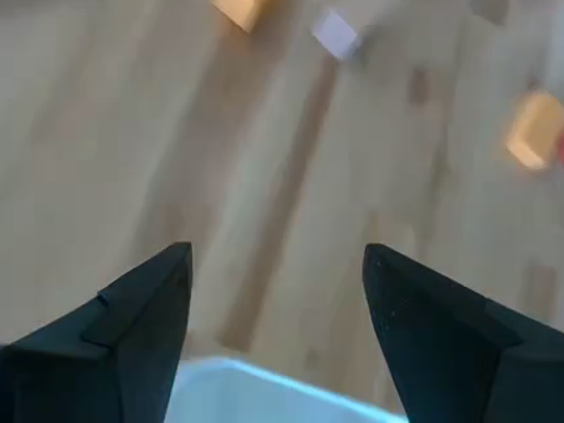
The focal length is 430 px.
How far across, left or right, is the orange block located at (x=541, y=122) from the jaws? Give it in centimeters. 22.3 cm right.
